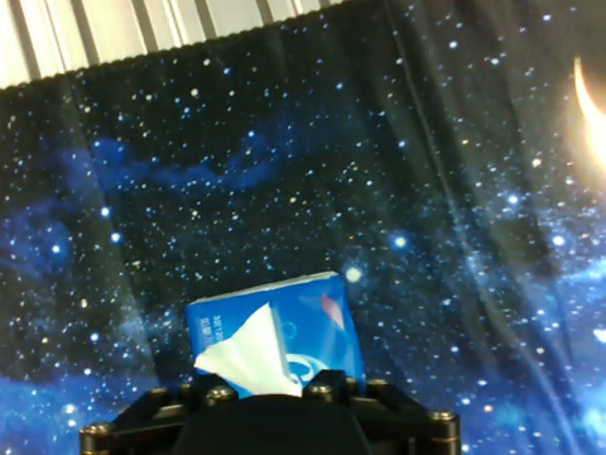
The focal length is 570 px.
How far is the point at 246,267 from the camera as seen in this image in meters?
0.369

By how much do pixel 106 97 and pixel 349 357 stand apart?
0.227 m

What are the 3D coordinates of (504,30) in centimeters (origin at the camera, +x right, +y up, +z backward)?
(13.3, 13.0, -38.8)

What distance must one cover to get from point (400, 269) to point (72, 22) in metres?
0.271

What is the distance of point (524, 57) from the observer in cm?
38.8

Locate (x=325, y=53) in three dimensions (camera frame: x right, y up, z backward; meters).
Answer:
(0.014, 0.115, -0.381)

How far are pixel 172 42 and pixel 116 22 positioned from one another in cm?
3.9

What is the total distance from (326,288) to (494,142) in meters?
0.155

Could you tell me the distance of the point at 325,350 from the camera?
0.317m

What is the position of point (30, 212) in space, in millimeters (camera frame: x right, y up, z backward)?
(-177, 9, -364)

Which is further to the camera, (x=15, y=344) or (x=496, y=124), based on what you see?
(x=496, y=124)

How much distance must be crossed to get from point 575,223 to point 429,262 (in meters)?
0.098

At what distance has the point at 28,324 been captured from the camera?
35.9 cm

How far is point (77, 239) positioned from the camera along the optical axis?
36.4 centimetres

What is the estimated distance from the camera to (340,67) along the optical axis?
381 mm

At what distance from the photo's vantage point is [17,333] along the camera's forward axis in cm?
35.8

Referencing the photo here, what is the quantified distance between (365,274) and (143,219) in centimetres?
14.9

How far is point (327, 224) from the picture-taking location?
373mm

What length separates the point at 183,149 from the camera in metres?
0.372
